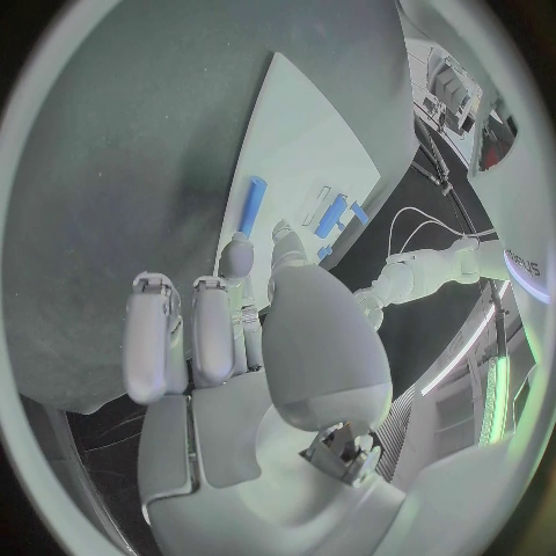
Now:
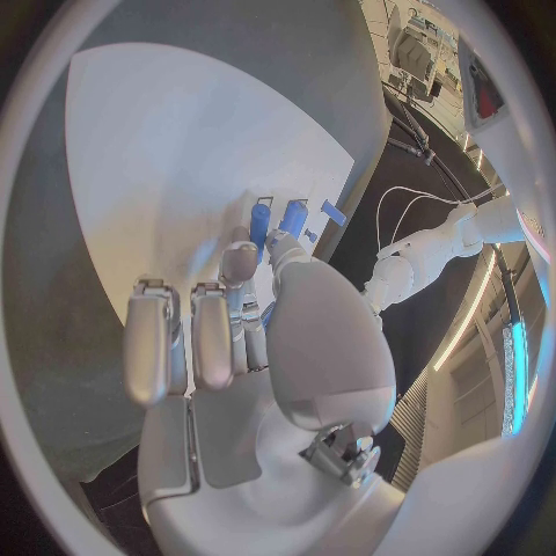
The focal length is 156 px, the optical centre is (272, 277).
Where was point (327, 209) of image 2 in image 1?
[354, 208]
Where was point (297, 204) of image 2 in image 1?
[341, 198]
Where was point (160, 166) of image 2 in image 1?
[292, 146]
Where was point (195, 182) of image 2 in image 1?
[301, 163]
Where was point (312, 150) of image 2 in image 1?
[356, 163]
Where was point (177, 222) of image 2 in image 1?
[285, 182]
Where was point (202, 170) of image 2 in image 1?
[306, 158]
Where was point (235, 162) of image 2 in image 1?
[320, 160]
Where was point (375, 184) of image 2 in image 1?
[394, 200]
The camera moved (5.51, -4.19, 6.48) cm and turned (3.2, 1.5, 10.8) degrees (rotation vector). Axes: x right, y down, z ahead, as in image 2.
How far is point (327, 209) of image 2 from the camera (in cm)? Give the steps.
Match in image 1: (354, 208)
Lens distortion: too large to triangulate
Depth by eye ~ 23.8 cm
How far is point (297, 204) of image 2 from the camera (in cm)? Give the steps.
Match in image 1: (341, 198)
Lens distortion: too large to triangulate
Depth by eye ~ 14.4 cm
